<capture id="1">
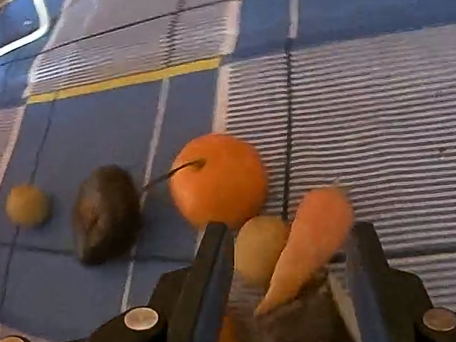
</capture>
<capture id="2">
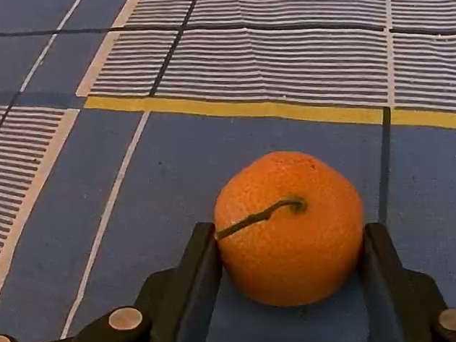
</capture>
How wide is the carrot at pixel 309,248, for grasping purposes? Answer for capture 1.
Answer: 0.016 m
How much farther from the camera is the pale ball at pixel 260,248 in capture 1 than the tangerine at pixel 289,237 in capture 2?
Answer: 0.056 m
